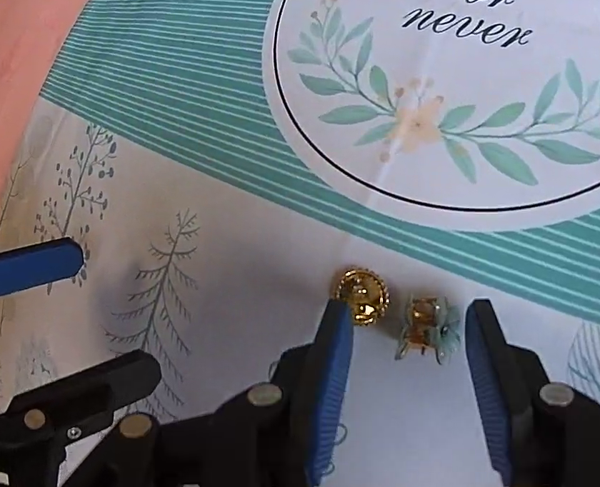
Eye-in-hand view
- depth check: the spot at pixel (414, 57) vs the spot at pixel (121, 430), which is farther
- the spot at pixel (414, 57)
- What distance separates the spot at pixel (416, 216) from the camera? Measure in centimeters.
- 14.5cm
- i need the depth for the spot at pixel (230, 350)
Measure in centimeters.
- 17.1cm
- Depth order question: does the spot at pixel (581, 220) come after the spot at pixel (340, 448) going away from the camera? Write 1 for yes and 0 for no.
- 0
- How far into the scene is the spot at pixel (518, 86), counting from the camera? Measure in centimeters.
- 13.4cm
